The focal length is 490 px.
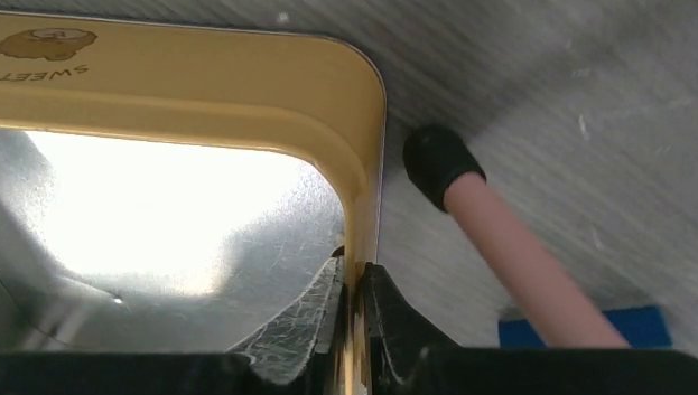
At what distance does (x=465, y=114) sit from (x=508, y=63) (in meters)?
0.02

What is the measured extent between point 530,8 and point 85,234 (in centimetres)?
18.8

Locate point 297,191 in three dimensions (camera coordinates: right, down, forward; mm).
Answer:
(-18, -2, 174)

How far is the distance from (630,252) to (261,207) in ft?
0.45

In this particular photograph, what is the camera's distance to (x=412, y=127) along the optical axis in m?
0.16

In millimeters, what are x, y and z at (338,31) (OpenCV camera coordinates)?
(-3, -47, 141)

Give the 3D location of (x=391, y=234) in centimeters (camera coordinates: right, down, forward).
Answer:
(1.7, 1.4, 18.7)

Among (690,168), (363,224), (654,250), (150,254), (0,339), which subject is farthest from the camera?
(0,339)

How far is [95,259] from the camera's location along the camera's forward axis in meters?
0.21

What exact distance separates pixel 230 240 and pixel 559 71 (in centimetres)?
13.4

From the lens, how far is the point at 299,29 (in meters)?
0.14

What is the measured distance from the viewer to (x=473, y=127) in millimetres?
153

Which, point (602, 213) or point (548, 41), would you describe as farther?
point (602, 213)

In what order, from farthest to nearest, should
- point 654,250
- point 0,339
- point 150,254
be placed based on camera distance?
point 0,339
point 150,254
point 654,250

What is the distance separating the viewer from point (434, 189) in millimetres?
139

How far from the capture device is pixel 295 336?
0.09 m

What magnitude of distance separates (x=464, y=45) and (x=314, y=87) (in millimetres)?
47

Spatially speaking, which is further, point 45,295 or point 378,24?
point 45,295

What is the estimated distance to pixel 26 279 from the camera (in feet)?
0.76

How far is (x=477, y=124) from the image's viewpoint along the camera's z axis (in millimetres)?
152

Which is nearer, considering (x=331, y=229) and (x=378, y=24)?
(x=378, y=24)

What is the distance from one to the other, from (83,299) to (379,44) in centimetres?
19.1

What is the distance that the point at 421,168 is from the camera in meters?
0.14
